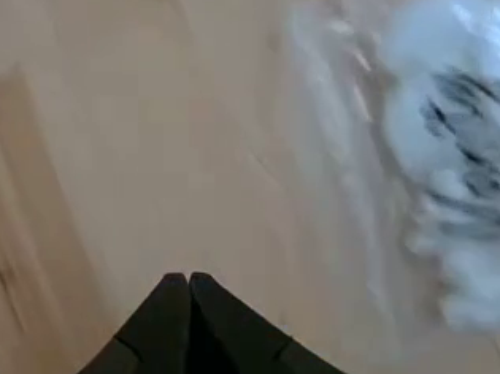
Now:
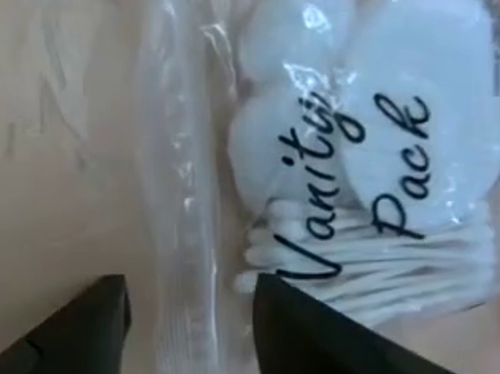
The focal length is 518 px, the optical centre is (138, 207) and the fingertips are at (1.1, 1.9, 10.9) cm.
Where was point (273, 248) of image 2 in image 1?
[440, 211]
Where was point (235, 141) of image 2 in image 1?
[389, 125]
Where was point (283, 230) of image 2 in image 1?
[447, 195]
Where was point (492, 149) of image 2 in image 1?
out of view
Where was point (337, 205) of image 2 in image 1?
out of view
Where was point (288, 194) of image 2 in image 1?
[445, 163]
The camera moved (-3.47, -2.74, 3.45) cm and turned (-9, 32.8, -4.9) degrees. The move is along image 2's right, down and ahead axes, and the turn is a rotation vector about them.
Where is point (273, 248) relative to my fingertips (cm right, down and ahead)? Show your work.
Match in image 1: (440, 211)
Lens distortion: small
With the camera's turn undone = (440, 211) rotated by (9, -32.8, 4.9) degrees = (118, 143)
Parallax in x = 118 - 273 = -155 px
Pixels from centre = 118 - 138 = -20 px
Depth = (focal length × move right - pixels from centre × move ahead) / parallax = (518 × (-3.47) - (-20) × 3.45) / (-155) = (-1797.46 - (-69)) / (-155) = -1728.46 / (-155) = 11.2 cm
Right of the camera = (x - centre x) × depth / focal length = (273 - 138) × 11.2 / 518 = 2.9 cm
Down from the camera = (y - centre y) × depth / focal length = (248 - 207) × 11.2 / 518 = 0.9 cm
Offset = (right, down, depth) - fingertips = (2.9, 0.9, 11.2) - (1.1, 1.9, 10.9) = (1.8, -1.0, 0.3) cm
If I closed now, would that point be between the fingertips? maybe
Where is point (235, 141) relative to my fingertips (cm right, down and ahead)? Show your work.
Match in image 1: (389, 125)
Lens distortion: small
With the camera's turn undone = (389, 125) rotated by (9, -32.8, 4.9) degrees = (86, 58)
Parallax in x = 86 - 235 = -149 px
Pixels from centre = 86 - 138 = -52 px
Depth = (focal length × move right - pixels from centre × move ahead) / parallax = (518 × (-3.47) - (-52) × 3.45) / (-149) = (-1797.46 - (-179.4)) / (-149) = -1618.06 / (-149) = 10.9 cm
Right of the camera = (x - centre x) × depth / focal length = (235 - 138) × 10.9 / 518 = 2.0 cm
Down from the camera = (y - centre y) × depth / focal length = (141 - 207) × 10.9 / 518 = -1.4 cm
Offset = (right, down, depth) - fingertips = (2.0, -1.4, 10.9) - (1.1, 1.9, 10.9) = (0.9, -3.3, 0.0) cm
If I closed now, would that point be between the fingertips? no
